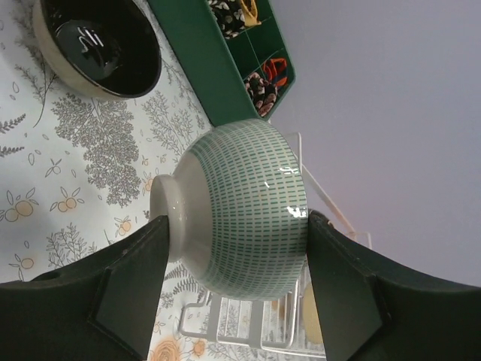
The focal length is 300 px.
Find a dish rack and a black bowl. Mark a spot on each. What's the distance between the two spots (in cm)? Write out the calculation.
Dish rack: at (256, 323), depth ≈ 29.0 cm
Black bowl: at (99, 44), depth ≈ 29.1 cm
Offset in the image plane ≈ 31.8 cm
Depth offset = 29.1 − 29.0 = 0.1 cm
Straight-line distance = √(offset in the image plane² + depth offset²) = √(31.8² + 0.1²) = 31.8 cm
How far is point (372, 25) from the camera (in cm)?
52.6
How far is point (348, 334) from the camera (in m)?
0.087
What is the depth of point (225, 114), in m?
0.436
